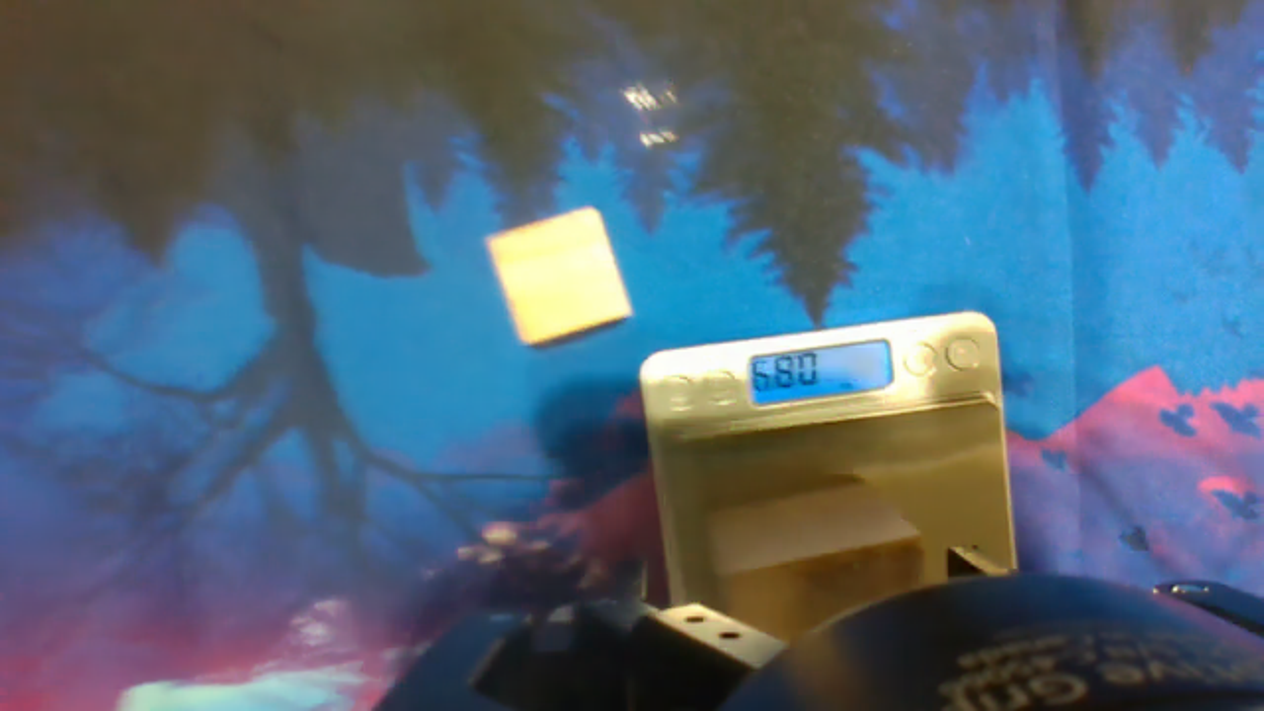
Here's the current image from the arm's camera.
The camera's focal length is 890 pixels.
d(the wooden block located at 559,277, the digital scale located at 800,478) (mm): 94
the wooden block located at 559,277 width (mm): 31
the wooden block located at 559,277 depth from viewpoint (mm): 238
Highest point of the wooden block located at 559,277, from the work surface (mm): 29
